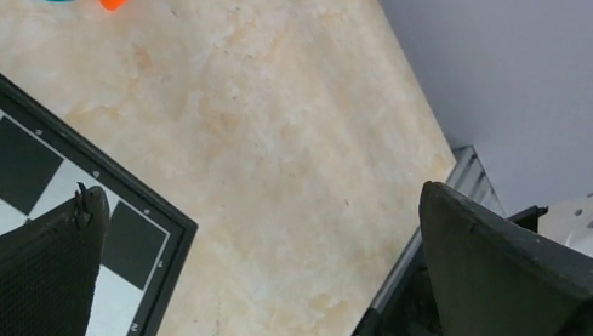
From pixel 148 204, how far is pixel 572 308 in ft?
0.793

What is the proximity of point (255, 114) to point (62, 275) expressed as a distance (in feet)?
1.091

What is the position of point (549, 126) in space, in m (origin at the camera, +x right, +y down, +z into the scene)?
(0.346, -0.057, 0.732)

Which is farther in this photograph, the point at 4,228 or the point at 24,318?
the point at 4,228

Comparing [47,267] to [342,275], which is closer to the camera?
[47,267]

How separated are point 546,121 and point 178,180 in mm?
567

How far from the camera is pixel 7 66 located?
0.928ft

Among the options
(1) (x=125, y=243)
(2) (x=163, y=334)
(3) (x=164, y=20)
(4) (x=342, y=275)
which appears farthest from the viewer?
(4) (x=342, y=275)

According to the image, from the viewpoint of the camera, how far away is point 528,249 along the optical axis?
10.0 cm

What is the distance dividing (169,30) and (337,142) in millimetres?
208

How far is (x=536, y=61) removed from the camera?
0.703m

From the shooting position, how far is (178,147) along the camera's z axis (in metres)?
0.365

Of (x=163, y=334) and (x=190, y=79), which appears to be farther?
(x=190, y=79)

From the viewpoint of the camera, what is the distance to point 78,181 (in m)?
0.259

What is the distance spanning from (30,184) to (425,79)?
645 mm

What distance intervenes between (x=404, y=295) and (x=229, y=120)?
0.814 feet

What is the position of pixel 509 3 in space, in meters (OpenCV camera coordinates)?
(0.280, -0.217, 0.686)

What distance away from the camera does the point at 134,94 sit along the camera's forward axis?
0.346 m

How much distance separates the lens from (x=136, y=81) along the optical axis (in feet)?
1.150

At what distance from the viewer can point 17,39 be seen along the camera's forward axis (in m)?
0.291

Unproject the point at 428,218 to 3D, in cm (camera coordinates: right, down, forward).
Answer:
(3.5, 1.3, 14.4)

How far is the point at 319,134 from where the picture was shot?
0.503m

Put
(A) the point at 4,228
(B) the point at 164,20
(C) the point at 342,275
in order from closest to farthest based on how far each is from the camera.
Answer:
(A) the point at 4,228, (B) the point at 164,20, (C) the point at 342,275
